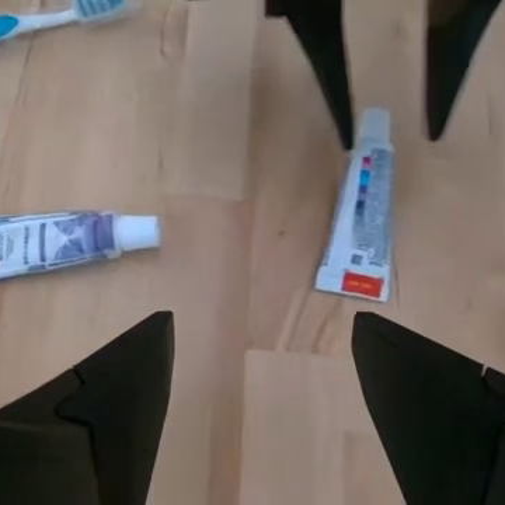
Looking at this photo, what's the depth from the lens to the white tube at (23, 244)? I'd estimate 8.4 in.
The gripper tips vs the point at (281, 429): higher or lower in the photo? In the photo, the gripper tips appear higher than the point at (281, 429).
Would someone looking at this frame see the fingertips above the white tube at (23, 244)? No.
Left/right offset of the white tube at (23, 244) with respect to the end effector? My estimate is 4.2 in left.
